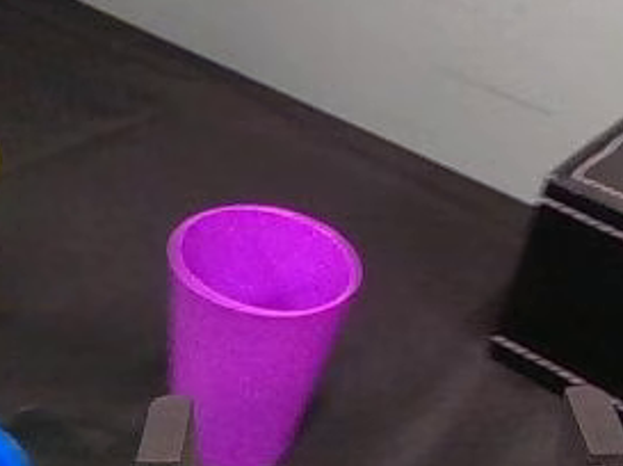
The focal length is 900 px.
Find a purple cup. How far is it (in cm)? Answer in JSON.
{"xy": [263, 279], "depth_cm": 34.2}
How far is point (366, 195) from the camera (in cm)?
51.8
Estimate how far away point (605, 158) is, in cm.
38.9
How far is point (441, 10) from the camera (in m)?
0.828
